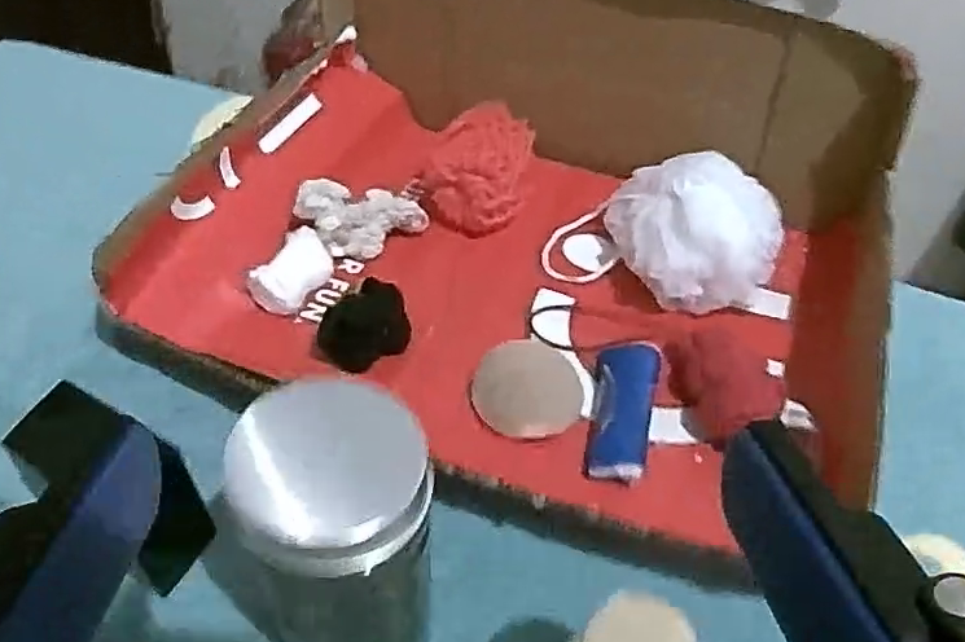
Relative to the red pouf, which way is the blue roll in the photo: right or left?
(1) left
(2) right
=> (2)
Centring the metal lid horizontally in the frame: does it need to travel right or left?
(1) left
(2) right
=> (2)
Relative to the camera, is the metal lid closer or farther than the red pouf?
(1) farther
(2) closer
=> (2)
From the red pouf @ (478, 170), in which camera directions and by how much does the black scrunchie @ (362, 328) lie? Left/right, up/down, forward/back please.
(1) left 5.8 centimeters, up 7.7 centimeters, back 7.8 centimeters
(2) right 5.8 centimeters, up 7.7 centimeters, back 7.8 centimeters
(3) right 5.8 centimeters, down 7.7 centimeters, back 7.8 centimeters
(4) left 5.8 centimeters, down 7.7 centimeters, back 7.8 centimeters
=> (4)
